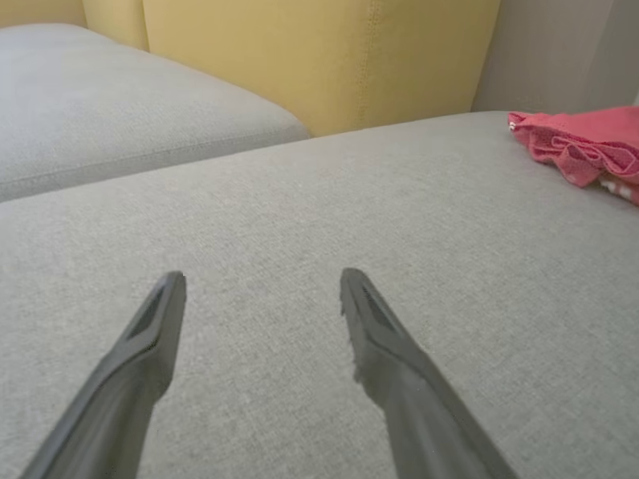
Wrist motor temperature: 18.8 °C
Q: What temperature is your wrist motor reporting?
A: 18.8 °C
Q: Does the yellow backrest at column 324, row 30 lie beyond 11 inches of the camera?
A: Yes
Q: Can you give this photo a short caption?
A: Gripper over a grey sofa
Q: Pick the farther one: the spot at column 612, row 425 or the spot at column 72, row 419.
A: The spot at column 612, row 425
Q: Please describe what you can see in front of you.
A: My two gripper fingers reach out over a grey fabric seat with yellow cushioning behind it and a folded pinkish-red cloth at the right edge.
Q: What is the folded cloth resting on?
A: The grey upholstered seat
